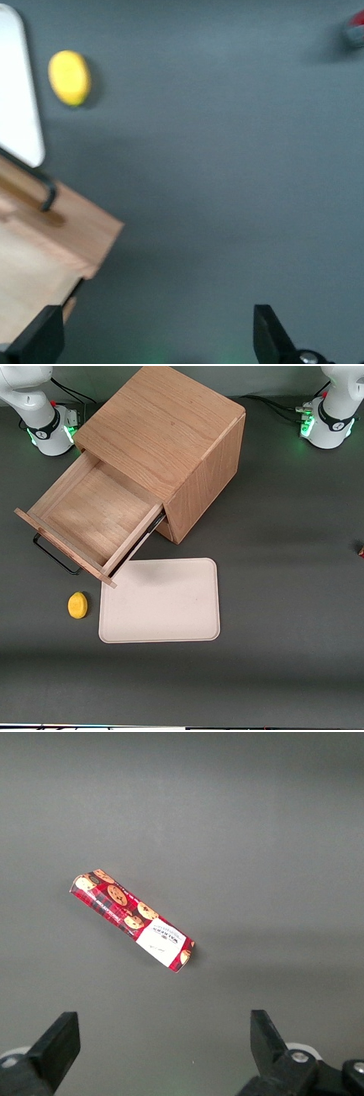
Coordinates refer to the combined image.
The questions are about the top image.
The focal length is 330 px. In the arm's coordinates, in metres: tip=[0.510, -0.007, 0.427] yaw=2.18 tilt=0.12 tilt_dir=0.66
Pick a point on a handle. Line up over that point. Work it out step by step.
Handle: pixel (2, 152)
Going straight down, the gripper lands at: (169, 169)
Error right in the picture ≈ -0.159 m
Error up in the picture ≈ 0.060 m
Picture right, in the arm's axes = (cos(yaw), sin(yaw)) = (cos(2.18), sin(2.18)) = (-0.572, 0.820)
Picture up, in the arm's axes = (-sin(yaw), cos(yaw)) = (-0.820, -0.572)
Move = error right × picture right + error up × picture up = -0.159 × (-0.572, 0.820) + 0.060 × (-0.820, -0.572) = (0.042, -0.165) m
Target = tip + move = (0.510, -0.007) + (0.042, -0.165) = (0.552, -0.172) m
Length of the move = √(0.042² + (-0.165)²) = 0.170 m
Lined up before moving (within 0.02 m)? 0.170 ≥ 0.02, so no
